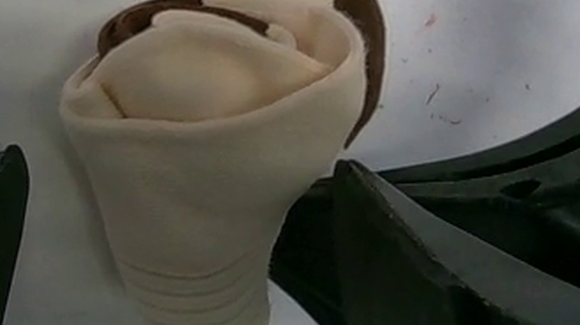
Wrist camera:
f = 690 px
### How far should you strafe to line up with the beige sock at pixel (221, 94)?
right: 0.9 cm

### How much does the wrist need to advance for the fingertips to be even with the beige sock at pixel (221, 94)?
1.1 cm

